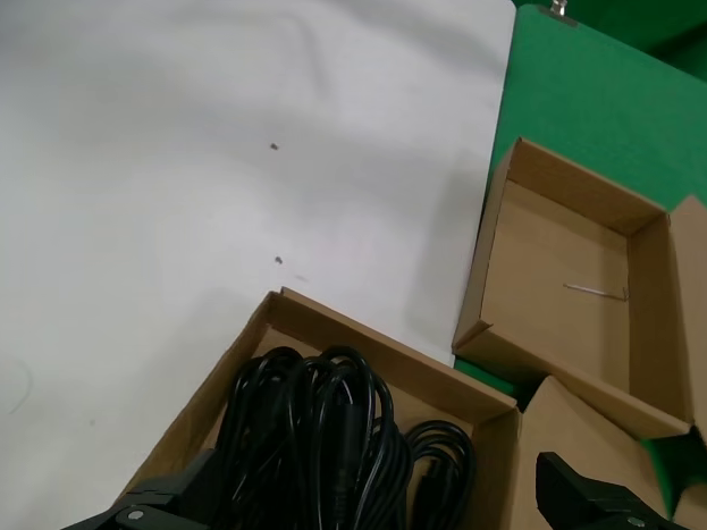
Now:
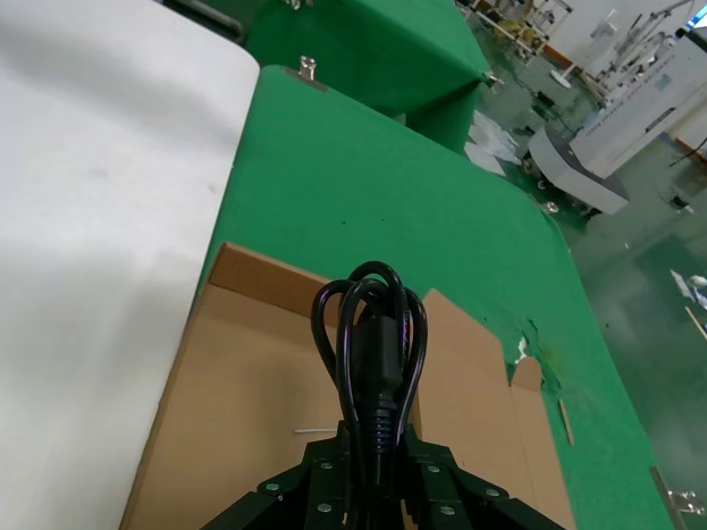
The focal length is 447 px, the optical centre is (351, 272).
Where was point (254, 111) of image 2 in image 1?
[515, 45]
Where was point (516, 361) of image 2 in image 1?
out of view
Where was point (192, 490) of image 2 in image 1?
[497, 304]
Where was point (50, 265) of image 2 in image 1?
[396, 149]
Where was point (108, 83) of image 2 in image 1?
[409, 25]
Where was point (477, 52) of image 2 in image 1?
out of view
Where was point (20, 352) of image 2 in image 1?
[389, 199]
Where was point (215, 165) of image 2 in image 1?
[488, 88]
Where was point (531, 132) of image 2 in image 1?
out of view
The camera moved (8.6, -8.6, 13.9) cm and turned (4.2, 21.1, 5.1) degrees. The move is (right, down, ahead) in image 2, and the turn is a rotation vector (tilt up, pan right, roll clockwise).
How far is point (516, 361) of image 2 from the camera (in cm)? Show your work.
In image 1: out of view, so can't triangulate
Estimated depth: about 54.5 cm
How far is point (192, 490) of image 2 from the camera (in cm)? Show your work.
In image 1: (497, 304)
Lens distortion: small
Without the rotation = (497, 304) rotated by (-4.2, -21.1, -5.1) degrees = (332, 330)
Shift in y = 330 - 490 = -160 px
Pixels from centre = 330 - 272 = 58 px
Depth = (focal length * move down - pixels from centre * move ahead) / shift = (447 * (-8.6) - 58 * 13.9) / (-160) = (-3844.2 - 806.2) / (-160) = -4650.4 / (-160) = 29.1 cm
